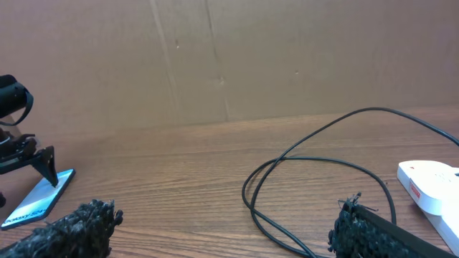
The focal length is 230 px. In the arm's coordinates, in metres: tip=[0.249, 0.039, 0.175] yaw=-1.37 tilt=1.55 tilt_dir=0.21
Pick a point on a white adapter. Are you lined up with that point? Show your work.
White adapter: pixel (429, 180)
Spot straight below the gripper: below the picture
Offset right in the picture ≈ 0.219 m
Offset up in the picture ≈ 0.153 m
Picture right, in the arm's axes = (cos(yaw), sin(yaw)) = (cos(-1.37), sin(-1.37)) = (0.199, -0.980)
Picture up, in the arm's axes = (-sin(yaw), cos(yaw)) = (0.980, 0.199)
Move = offset right * picture right + offset up * picture up = 0.219 * (0.199, -0.980) + 0.153 * (0.980, 0.199) = (0.194, -0.184) m
New position = tip + move = (0.249, 0.039) + (0.194, -0.184) = (0.443, -0.145) m
Length of the move = sqrt(0.194^2 + (-0.184)^2) = 0.267 m
Lined up (within 0.02 m)? 0.267 >= 0.02, so no
